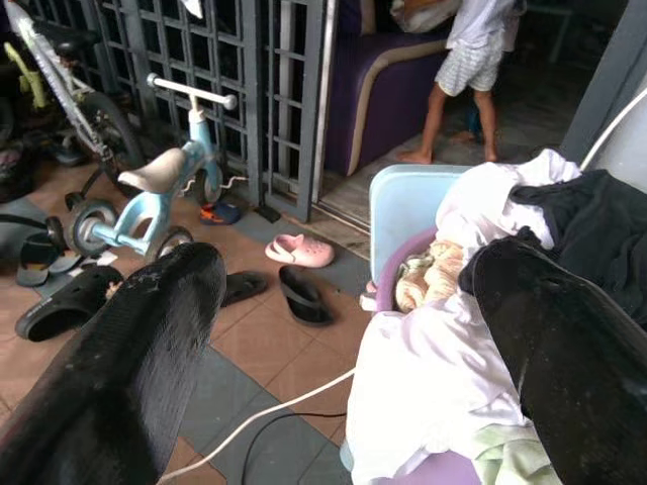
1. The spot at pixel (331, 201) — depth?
1480 mm from the camera.
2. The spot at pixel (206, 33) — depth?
1224 mm from the camera.
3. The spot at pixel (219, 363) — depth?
991 mm from the camera.
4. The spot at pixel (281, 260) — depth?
1240 mm from the camera.
